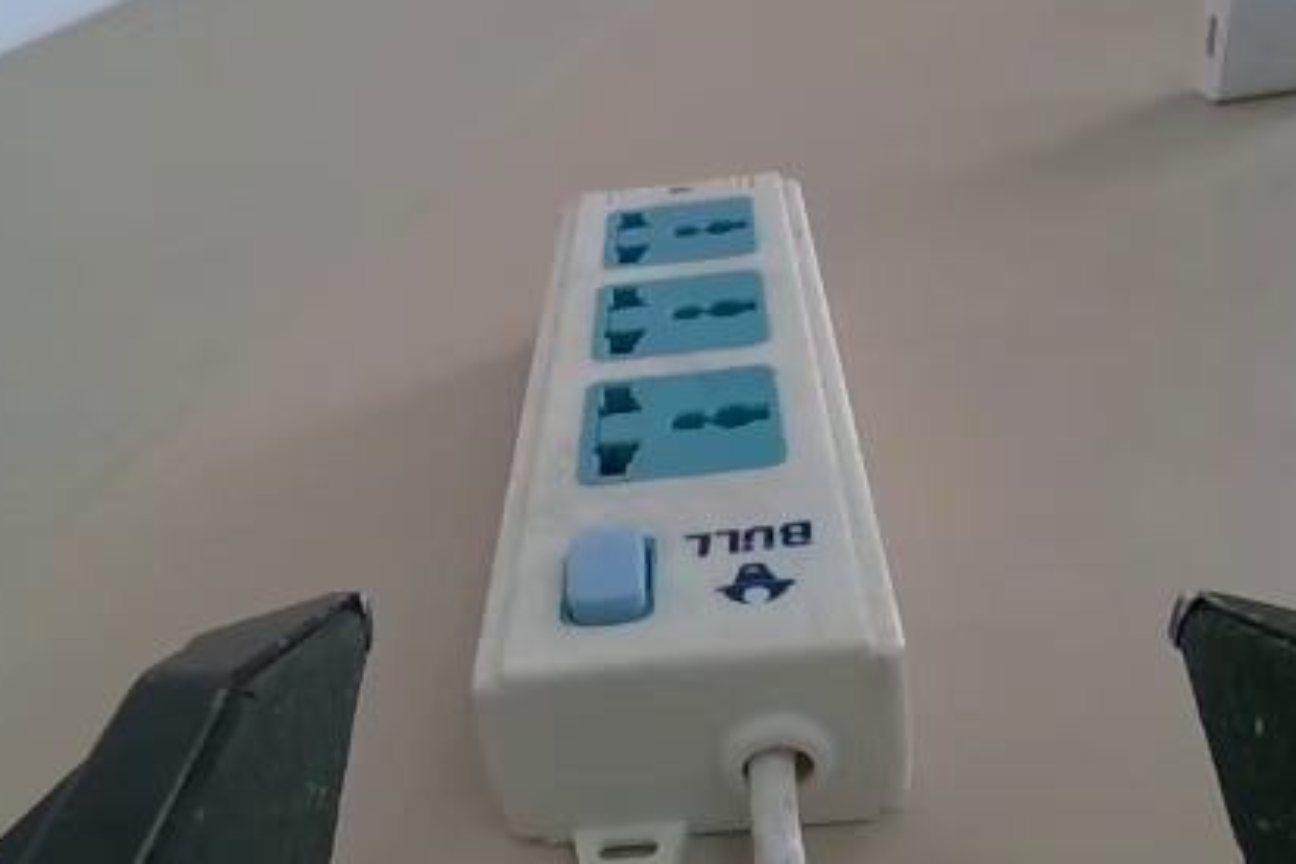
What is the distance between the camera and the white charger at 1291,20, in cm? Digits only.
36.8

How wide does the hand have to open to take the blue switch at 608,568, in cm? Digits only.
1.2

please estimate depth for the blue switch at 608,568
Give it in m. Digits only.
0.166

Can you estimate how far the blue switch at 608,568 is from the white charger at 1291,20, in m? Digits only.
0.326

